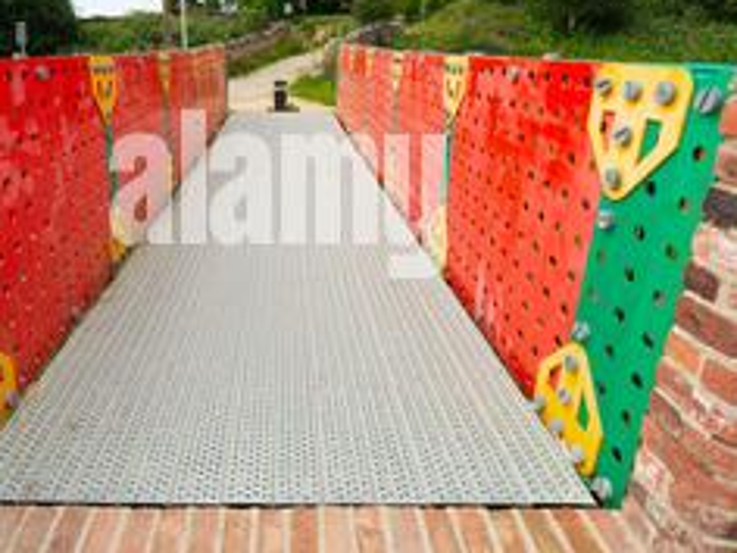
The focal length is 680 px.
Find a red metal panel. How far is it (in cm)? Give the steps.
Pixel: (523, 204)
Endpoints: (519, 382), (526, 60)
Size in pixels = √((526 − 519)² + (382 − 60)²) = 322 px
Real size ≈ 119.2 cm
Depth = focal length × real size ÷ size in pixels = 680 × 119.2 ÷ 322 = 251.7 cm
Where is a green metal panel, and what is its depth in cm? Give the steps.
Pixel: (644, 279)
Endpoints: (598, 495), (701, 67)
Size in pixels = √((701 − 598)² + (495 − 67)²) = 440 px
Real size ≈ 117.9 cm
Depth = focal length × real size ÷ size in pixels = 680 × 117.9 ÷ 440 = 182.2 cm
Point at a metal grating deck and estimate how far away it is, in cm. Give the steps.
Pixel: (276, 382)
Endpoints: (32, 388), (513, 382)
Size in pixels = √((513 − 32)² + (388 − 382)²) = 481 px
Real size ≈ 170.3 cm
Depth = focal length × real size ÷ size in pixels = 680 × 170.3 ÷ 481 = 240.8 cm
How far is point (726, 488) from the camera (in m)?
1.531
